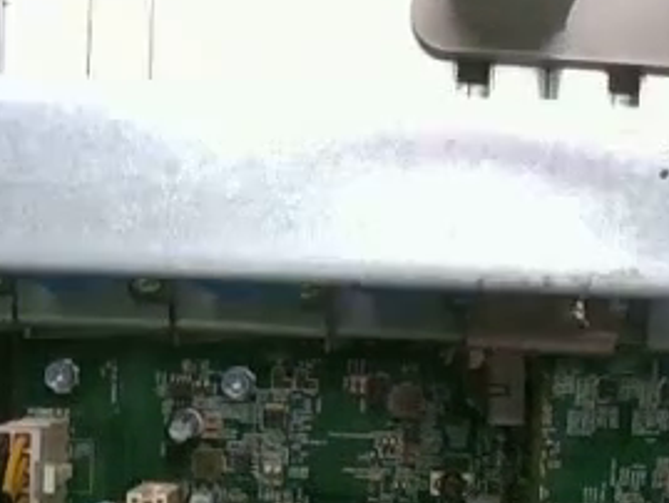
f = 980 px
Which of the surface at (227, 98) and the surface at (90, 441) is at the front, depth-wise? The surface at (227, 98).
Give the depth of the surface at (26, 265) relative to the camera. 3.5 inches.
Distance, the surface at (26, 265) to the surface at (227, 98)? 0.9 inches.
